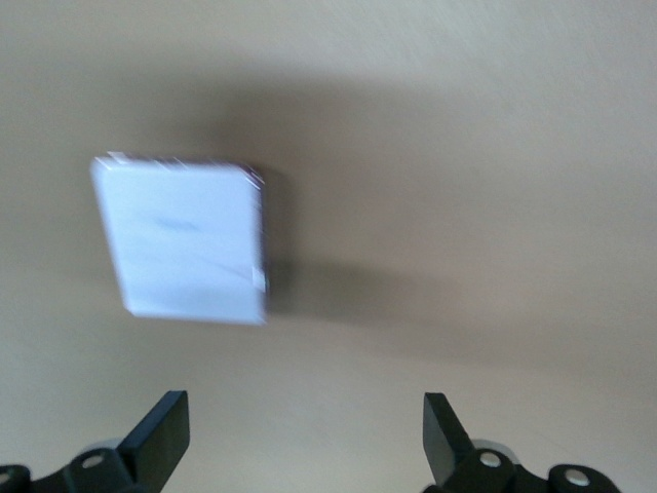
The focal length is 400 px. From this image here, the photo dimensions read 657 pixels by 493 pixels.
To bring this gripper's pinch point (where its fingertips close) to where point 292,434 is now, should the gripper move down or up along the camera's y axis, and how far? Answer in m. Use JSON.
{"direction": "down", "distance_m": 0.067}

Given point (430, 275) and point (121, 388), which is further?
point (121, 388)

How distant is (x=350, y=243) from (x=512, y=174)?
0.087 metres

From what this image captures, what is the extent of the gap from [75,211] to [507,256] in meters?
0.228

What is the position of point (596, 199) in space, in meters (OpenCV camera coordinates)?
(0.133, -0.026, 0.198)

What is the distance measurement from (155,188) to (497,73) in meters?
0.159

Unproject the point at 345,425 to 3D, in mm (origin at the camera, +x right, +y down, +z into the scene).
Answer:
(9, 121, 274)

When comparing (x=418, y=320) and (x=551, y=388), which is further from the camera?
(x=551, y=388)

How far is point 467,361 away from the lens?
0.808 ft

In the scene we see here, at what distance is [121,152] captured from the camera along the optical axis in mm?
189

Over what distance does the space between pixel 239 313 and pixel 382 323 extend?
83 mm

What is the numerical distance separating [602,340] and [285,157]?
21.5 centimetres

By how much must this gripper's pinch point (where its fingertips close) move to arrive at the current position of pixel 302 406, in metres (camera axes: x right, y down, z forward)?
(-0.009, 0.042, 0.102)

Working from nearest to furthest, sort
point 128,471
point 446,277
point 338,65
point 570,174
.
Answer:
point 128,471 < point 338,65 < point 570,174 < point 446,277

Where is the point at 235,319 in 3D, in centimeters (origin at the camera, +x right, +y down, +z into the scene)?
(-5.0, 3.6, 20.9)

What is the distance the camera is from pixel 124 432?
279 millimetres

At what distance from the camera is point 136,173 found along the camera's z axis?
0.572 ft

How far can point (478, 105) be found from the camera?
17.8 centimetres

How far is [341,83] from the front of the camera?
17.5cm

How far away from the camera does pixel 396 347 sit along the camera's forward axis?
0.795 feet

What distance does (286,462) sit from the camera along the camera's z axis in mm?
292

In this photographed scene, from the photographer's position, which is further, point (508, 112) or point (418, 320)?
point (418, 320)

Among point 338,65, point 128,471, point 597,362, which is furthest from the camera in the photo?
point 597,362

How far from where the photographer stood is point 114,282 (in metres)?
0.223

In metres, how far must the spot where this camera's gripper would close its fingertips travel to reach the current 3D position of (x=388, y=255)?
0.088

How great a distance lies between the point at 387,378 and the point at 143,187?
0.180 meters

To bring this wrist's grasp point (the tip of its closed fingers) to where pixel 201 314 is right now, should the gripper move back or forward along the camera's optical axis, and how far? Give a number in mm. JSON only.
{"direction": "forward", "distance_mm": 43}
